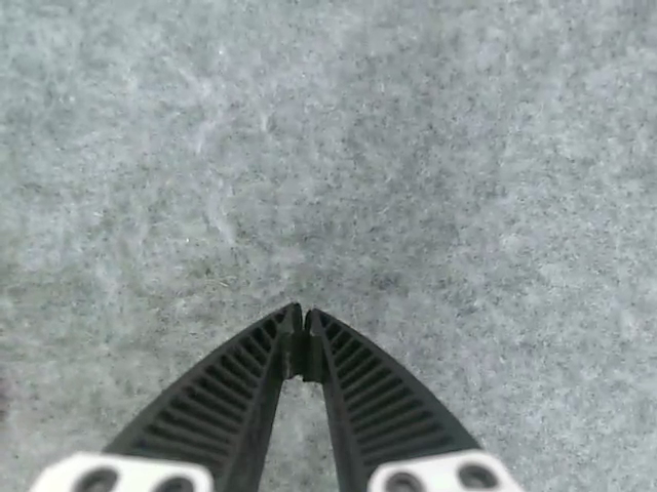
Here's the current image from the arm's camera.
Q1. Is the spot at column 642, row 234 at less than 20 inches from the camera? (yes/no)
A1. yes

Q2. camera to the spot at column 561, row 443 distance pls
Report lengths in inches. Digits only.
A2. 7

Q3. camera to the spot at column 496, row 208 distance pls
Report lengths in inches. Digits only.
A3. 7

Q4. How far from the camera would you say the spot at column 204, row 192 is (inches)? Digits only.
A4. 7

